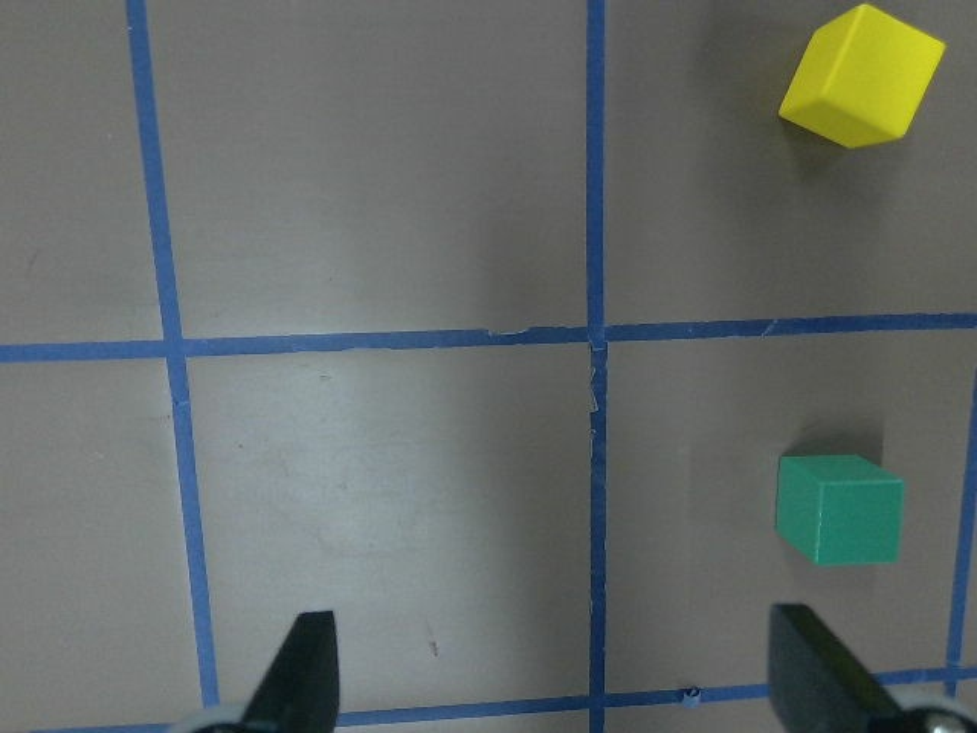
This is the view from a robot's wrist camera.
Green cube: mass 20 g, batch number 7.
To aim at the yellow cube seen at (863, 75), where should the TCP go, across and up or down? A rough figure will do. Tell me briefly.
Correction is 169 mm to the right and 180 mm up.
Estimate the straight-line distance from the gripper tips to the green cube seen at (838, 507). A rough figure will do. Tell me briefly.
Looks like 292 mm.
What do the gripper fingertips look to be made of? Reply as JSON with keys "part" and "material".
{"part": "gripper fingertips", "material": "dark rubber or plastic"}
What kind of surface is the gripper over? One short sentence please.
It's a flat grey surface marked with a grid of blue lines.
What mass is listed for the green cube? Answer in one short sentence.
The green cube's listed mass is 20 g.
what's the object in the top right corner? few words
a yellow cube
